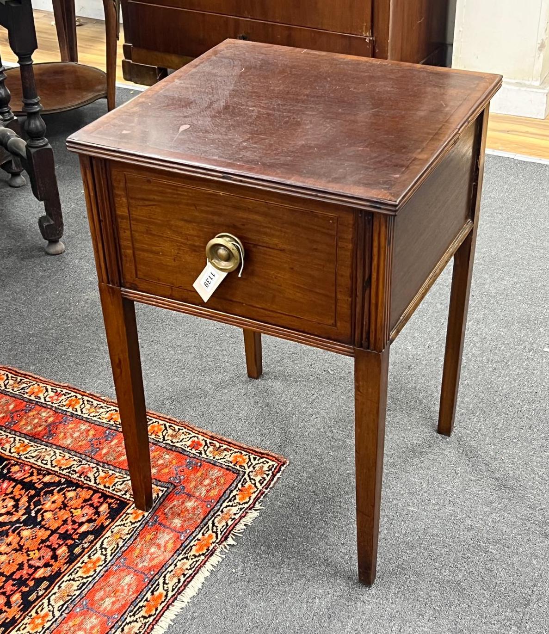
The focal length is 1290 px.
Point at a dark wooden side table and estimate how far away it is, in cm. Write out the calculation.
Position in the image: (295, 218)
Edges: (94, 237), (478, 200)
Span in the image = sqrt((478 - 94)^2 + (237 - 200)^2) = 386 px
True span: about 54.1 cm
Distance from the camera = focal length * true span / span in the image = 1290 * 54.1 / 386 = 180.8 cm
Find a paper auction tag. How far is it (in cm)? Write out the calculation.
Position in the image: (208, 281)
Edges: (200, 295), (217, 268)
Span in the image = sqrt((217 - 200)^2 + (295 - 268)^2) = 32 px
True span: about 4.4 cm
Distance from the camera = focal length * true span / span in the image = 1290 * 4.4 / 32 = 177.4 cm
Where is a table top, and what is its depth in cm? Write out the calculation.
Position in the image: (295, 122)
Edges: (67, 141), (476, 116)
Span in the image = sqrt((476 - 67)^2 + (141 - 116)^2) = 410 px
True span: about 58.4 cm
Distance from the camera = focal length * true span / span in the image = 1290 * 58.4 / 410 = 183.7 cm
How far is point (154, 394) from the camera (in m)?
2.49
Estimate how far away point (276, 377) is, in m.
2.53
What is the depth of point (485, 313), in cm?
271.8
